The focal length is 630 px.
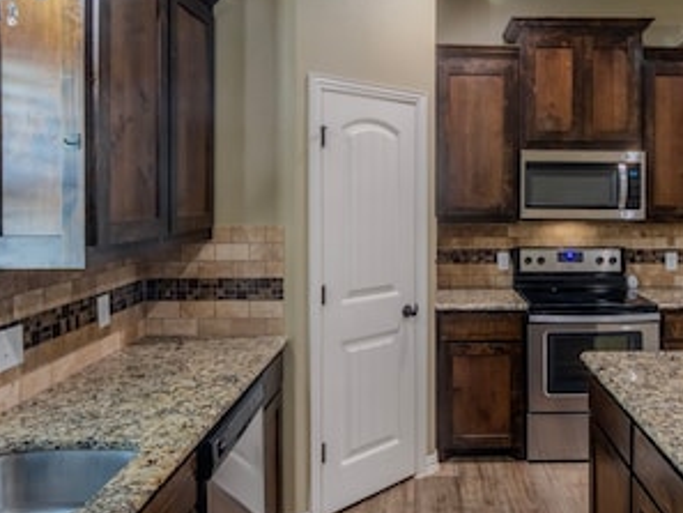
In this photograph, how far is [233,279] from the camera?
3.06 meters

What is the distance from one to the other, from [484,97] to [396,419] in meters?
1.90

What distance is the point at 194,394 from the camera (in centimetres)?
223

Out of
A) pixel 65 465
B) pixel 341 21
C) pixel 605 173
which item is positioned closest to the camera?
pixel 65 465

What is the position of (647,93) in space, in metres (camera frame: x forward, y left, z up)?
(3.52, -1.87, 1.00)

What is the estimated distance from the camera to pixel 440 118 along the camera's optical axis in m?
3.68

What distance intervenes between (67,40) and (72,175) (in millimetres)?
404

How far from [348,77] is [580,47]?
151 centimetres

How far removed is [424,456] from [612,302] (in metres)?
1.41

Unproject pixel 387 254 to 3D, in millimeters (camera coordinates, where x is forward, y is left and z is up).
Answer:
(3216, -255, 20)

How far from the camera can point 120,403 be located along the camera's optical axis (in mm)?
2189

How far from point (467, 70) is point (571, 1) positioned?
3.24 ft

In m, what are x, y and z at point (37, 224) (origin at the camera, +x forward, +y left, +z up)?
(2.05, 0.87, 0.11)

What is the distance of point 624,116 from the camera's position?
3.49m

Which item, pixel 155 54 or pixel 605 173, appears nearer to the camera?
pixel 155 54

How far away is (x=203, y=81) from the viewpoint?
2881mm

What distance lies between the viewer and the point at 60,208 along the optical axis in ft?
6.65

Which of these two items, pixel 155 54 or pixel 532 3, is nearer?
pixel 155 54

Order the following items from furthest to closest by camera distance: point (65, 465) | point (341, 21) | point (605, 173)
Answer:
point (605, 173)
point (341, 21)
point (65, 465)

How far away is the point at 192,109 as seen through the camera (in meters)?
2.76

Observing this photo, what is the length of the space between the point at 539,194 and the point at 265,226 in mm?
1660

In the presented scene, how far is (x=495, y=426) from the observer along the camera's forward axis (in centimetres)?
362

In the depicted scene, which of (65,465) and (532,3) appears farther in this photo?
(532,3)
